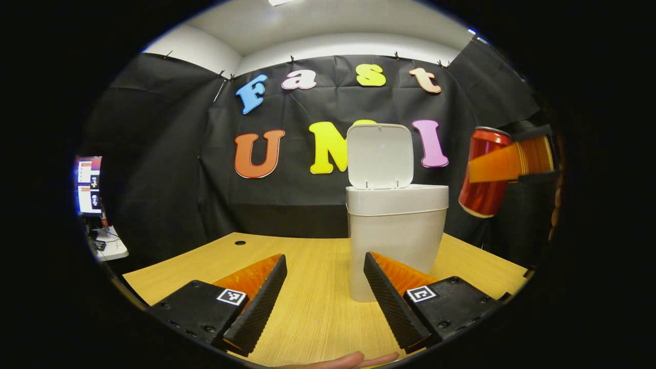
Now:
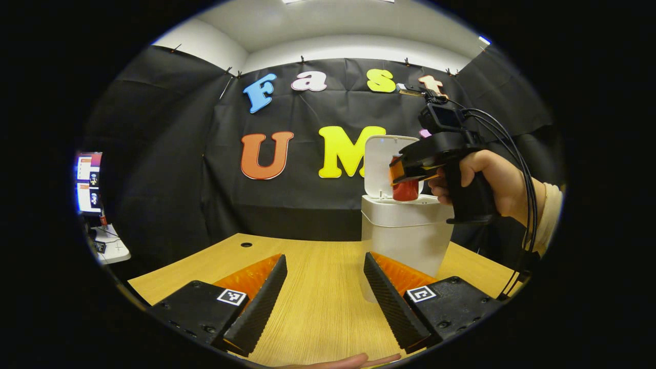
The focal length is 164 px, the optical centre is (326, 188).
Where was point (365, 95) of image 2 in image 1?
[355, 89]
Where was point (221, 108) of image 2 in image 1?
[215, 110]
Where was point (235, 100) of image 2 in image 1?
[228, 102]
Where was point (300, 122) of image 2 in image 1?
[291, 120]
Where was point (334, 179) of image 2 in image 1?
[326, 175]
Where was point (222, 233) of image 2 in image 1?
[218, 232]
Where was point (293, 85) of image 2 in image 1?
[283, 84]
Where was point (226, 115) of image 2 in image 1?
[220, 117]
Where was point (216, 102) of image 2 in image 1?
[210, 105]
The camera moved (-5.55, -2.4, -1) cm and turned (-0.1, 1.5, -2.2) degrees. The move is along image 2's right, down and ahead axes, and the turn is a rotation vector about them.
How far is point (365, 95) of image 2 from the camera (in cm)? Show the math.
Match in image 1: (355, 89)
Lens distortion: too large to triangulate
Depth: about 80.1 cm
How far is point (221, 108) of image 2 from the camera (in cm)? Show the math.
Match in image 1: (215, 110)
Lens distortion: too large to triangulate
Depth: about 75.8 cm
